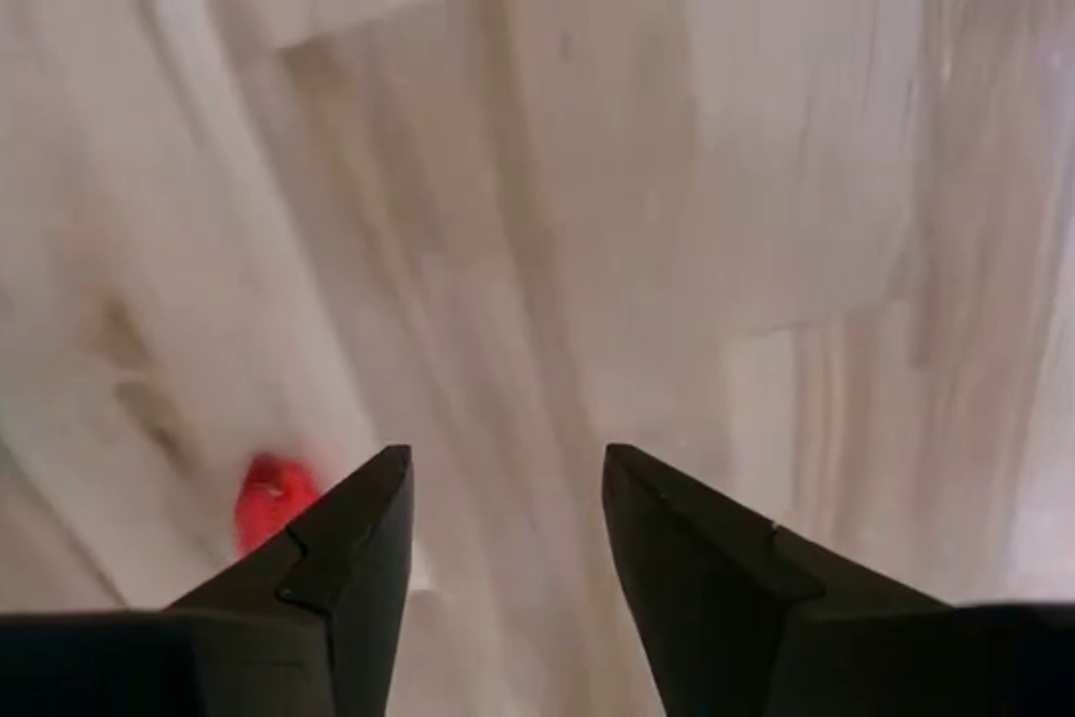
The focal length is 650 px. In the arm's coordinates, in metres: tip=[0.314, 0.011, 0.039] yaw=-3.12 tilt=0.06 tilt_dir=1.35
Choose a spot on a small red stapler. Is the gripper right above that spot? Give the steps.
Small red stapler: at (269, 500)
Going straight down, the gripper lands at: (505, 352)
Offset right in the image ≈ -0.058 m
Offset up in the image ≈ -0.036 m
Image right, in the arm's axes = (cos(yaw), sin(yaw)) = (cos(-3.12), sin(-3.12)) = (-1.000, -0.022)
Image up, in the arm's axes = (-sin(yaw), cos(yaw)) = (0.022, -1.000)
Move = offset right · image right + offset up · image up = -0.058 · (-1.000, -0.022) + (-0.036) · (0.022, -1.000) = (0.057, 0.037) m
Goal = tip + move = (0.314, 0.011) + (0.057, 0.037) = (0.371, 0.048) m
Distance to move = √(0.057² + 0.037²) = 0.068 m
Lined up (within 0.02 m)? 0.068 ≥ 0.02, so no
